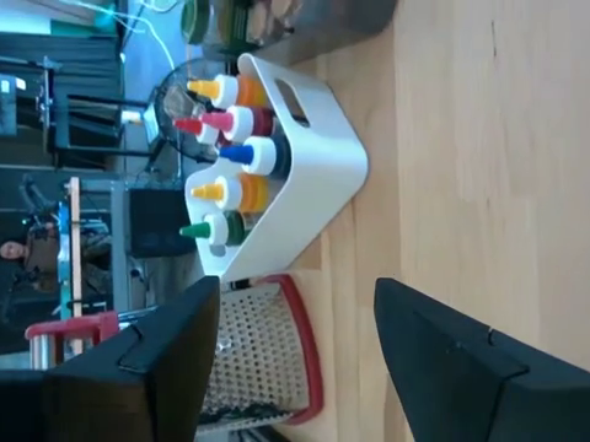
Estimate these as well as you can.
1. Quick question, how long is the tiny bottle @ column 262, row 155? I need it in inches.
Estimated 1.9 in.
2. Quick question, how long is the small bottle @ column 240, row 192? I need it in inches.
Estimated 2.5 in.
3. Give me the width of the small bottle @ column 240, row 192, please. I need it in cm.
Just about 2.5 cm.
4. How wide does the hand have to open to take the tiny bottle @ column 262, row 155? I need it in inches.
It's about 1.0 in across.
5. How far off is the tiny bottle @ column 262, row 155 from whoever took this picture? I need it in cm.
It's roughly 28.3 cm from the lens.
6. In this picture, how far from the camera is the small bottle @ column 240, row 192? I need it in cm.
33.0 cm, roughly.
